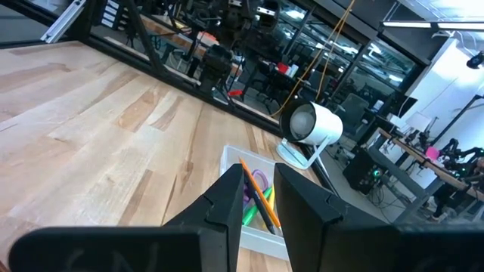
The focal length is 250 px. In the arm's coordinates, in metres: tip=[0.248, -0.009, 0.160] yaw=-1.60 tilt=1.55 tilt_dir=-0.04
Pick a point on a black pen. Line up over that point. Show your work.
Black pen: at (252, 192)
Where the gripper would land: below the picture
Error right in the picture ≈ 0.087 m
Error up in the picture ≈ 0.246 m
Picture right, in the arm's axes = (cos(yaw), sin(yaw)) = (cos(-1.60), sin(-1.60)) = (-0.029, -1.000)
Picture up, in the arm's axes = (-sin(yaw), cos(yaw)) = (1.000, -0.029)
Move = error right * picture right + error up * picture up = 0.087 * (-0.029, -1.000) + 0.246 * (1.000, -0.029) = (0.243, -0.094) m
New position = tip + move = (0.248, -0.009) + (0.243, -0.094) = (0.491, -0.103) m
Distance to move = sqrt(0.243^2 + (-0.094)^2) = 0.261 m
Already lined up (within 0.02 m)? 0.261 >= 0.02, so no
